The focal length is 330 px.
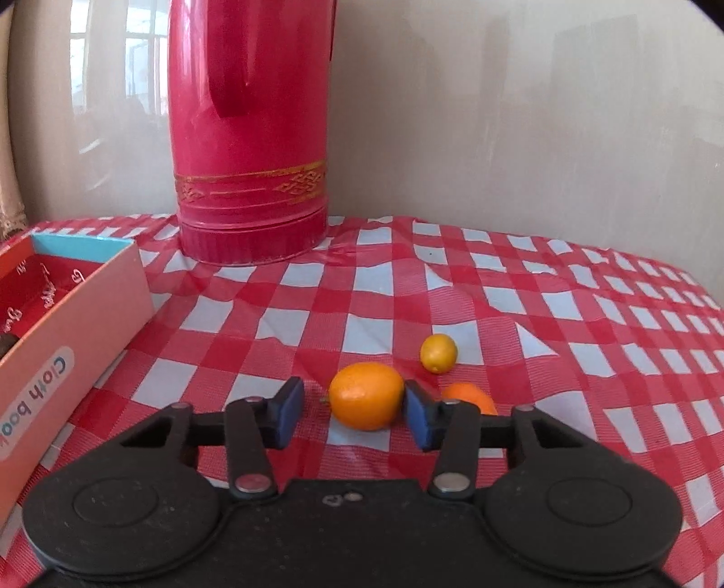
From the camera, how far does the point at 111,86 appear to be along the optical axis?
306 millimetres

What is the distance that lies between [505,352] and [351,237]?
0.590ft

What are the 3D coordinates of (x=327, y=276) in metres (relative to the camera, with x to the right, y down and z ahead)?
(-0.021, -0.024, 0.267)

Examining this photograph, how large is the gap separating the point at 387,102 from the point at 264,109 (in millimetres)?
175

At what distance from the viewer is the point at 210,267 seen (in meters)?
0.270

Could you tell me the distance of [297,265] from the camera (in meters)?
0.278

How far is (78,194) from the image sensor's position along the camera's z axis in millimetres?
402

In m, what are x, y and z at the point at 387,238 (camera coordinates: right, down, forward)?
(0.030, -0.062, 0.297)

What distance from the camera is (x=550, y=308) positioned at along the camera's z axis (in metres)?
0.244

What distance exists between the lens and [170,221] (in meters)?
0.351

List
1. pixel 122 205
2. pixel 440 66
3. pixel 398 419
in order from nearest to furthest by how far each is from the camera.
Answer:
pixel 398 419, pixel 440 66, pixel 122 205

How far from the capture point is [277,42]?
0.603 ft

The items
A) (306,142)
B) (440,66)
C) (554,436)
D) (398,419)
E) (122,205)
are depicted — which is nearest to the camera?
(554,436)

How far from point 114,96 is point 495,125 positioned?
0.515 metres

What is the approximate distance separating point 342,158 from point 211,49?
0.711 ft

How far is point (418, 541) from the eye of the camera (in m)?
0.043

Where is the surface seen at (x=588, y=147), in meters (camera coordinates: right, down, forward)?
(0.296, -0.202, 0.314)

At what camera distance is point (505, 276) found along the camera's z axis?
0.283 m

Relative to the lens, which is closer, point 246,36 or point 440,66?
point 246,36

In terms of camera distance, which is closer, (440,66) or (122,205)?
(440,66)

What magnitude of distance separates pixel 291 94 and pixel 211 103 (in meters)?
0.062

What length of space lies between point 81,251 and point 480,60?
0.436 metres

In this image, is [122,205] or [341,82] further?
[122,205]
